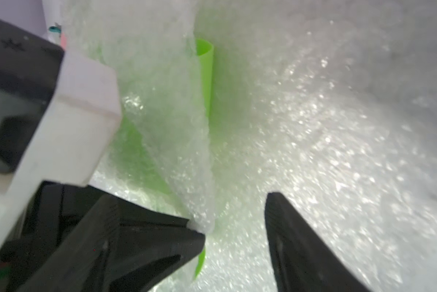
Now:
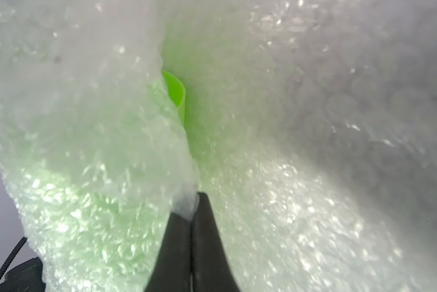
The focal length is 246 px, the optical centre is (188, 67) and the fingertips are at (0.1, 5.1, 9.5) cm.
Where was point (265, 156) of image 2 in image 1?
[285, 87]
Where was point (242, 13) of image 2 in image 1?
out of view
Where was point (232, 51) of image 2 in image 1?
[257, 6]
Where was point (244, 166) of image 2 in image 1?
[268, 100]
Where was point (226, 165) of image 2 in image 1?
[252, 104]
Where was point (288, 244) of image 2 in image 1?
[307, 155]
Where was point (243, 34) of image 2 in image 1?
out of view
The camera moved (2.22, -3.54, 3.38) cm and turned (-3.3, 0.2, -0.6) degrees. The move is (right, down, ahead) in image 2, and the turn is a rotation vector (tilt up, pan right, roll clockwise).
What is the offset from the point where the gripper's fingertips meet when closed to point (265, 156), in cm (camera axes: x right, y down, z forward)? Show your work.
Match in image 1: (285, 87)
Lens distortion: small
Without the rotation = (285, 87) rotated by (3.3, -0.2, 0.6) degrees = (284, 74)
Parallax in y = 74 − 156 = -82 px
Pixels from centre = 74 − 67 = 7 px
Depth = (focal length × move down − pixels from centre × move ahead) ÷ parallax = (246 × (-3.54) − 7 × 3.38) ÷ (-82) = (-870.84 − 23.66) ÷ (-82) = -894.5 ÷ (-82) = 10.9 cm
Right of the camera ≈ 3.4 cm
Down from the camera ≈ 3.7 cm
Offset = (right, down, depth) − fingertips = (3.4, 3.7, 10.9) − (0.1, 5.1, 9.5) = (3.3, -1.4, 1.4) cm
Would the fingertips close on that exact spot? no
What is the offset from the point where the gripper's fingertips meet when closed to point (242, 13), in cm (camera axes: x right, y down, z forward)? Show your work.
Match in image 1: out of view, so can't triangulate
Depth ≈ 10.6 cm
Right of the camera = (x − centre x) × depth ÷ focal length = (242 − 188) × 10.6 ÷ 246 = 2.3 cm
Down from the camera = (y − centre y) × depth ÷ focal length = (13 − 67) × 10.6 ÷ 246 = -2.3 cm
Offset = (right, down, depth) − fingertips = (2.3, -2.3, 10.6) − (0.1, 5.1, 9.5) = (2.2, -7.4, 1.1) cm
Would the fingertips close on that exact spot? no
